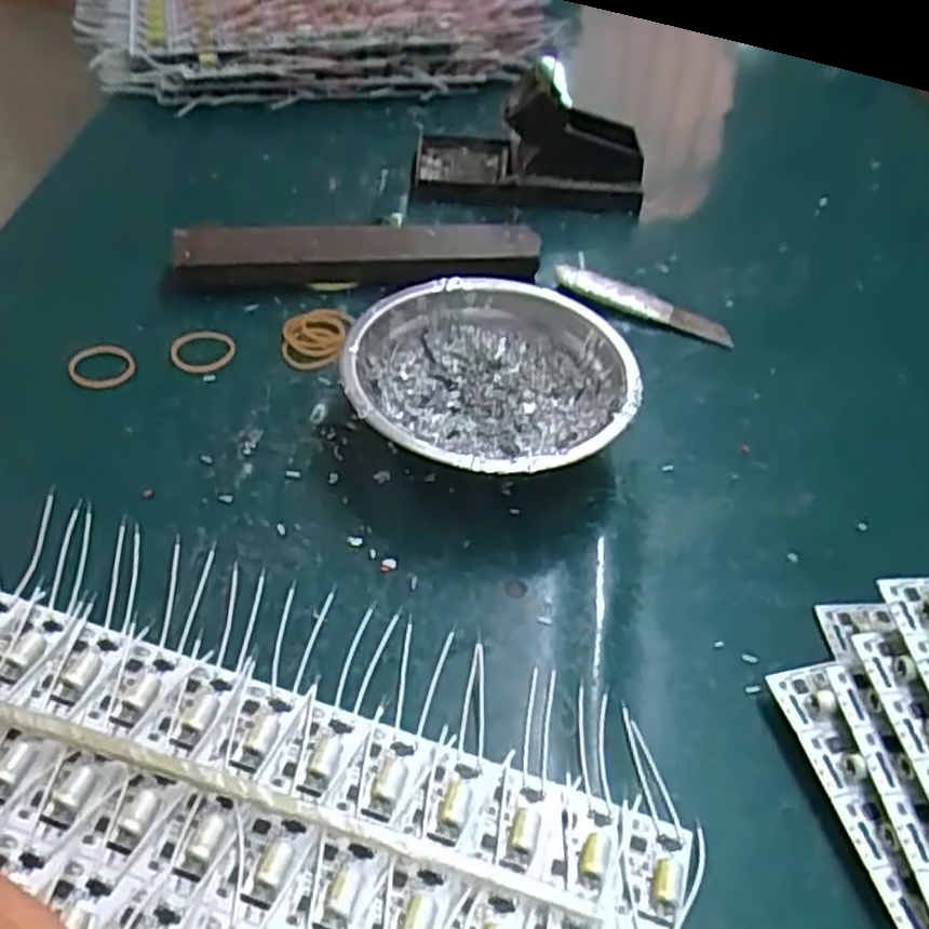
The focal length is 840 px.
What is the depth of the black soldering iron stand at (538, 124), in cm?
50.9
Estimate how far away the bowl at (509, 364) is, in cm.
37.4
